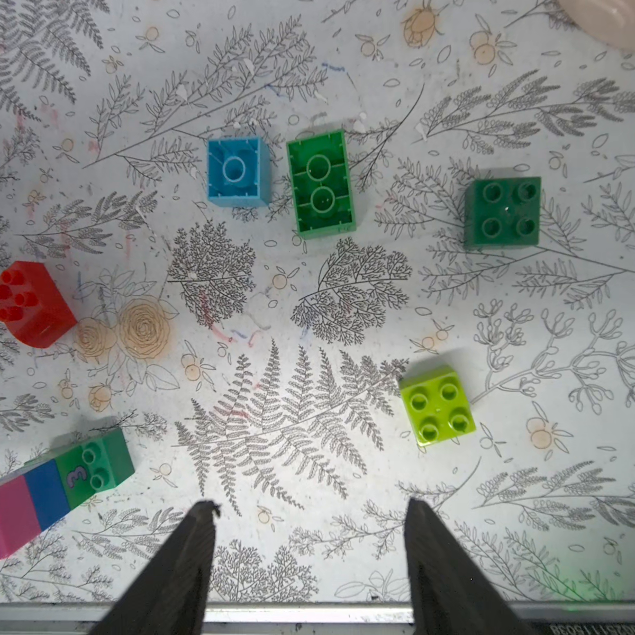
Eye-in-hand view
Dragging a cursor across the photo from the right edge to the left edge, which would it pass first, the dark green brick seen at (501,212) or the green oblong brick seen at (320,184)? the dark green brick
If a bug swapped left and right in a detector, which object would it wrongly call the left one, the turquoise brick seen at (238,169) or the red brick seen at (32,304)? the turquoise brick
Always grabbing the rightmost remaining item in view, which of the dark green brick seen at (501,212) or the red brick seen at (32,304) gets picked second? the red brick
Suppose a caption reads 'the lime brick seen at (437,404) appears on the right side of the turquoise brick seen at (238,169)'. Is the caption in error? no
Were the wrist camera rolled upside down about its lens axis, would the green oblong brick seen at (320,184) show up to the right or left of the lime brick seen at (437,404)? right
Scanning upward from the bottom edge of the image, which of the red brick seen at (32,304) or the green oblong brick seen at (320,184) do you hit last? the green oblong brick
